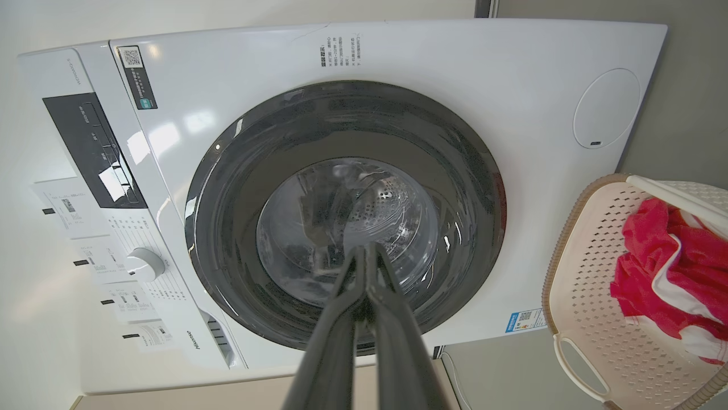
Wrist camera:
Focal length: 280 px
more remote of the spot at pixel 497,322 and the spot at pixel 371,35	spot at pixel 497,322
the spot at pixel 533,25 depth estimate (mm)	309
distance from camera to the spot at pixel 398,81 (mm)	328
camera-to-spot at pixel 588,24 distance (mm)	310
